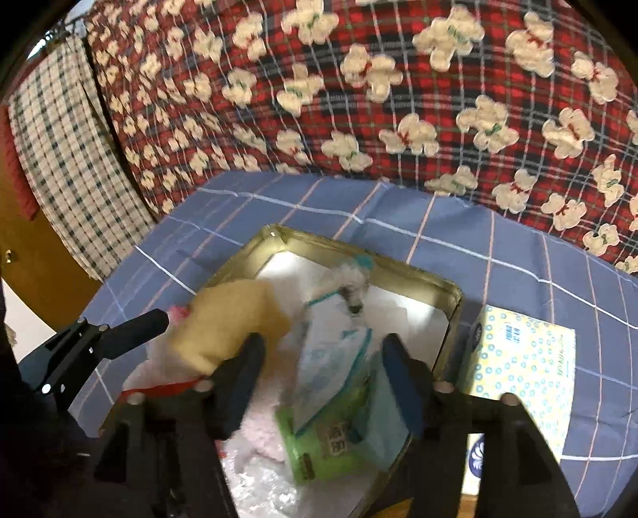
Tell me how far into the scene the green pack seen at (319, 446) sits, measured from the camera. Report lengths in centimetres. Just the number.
11
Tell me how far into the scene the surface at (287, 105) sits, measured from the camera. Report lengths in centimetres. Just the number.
28
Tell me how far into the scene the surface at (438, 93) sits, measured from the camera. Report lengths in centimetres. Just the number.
19
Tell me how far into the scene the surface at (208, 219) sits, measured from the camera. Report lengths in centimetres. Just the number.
36
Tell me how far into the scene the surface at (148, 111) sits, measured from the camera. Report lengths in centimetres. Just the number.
43
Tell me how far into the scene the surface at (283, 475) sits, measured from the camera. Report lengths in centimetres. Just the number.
12
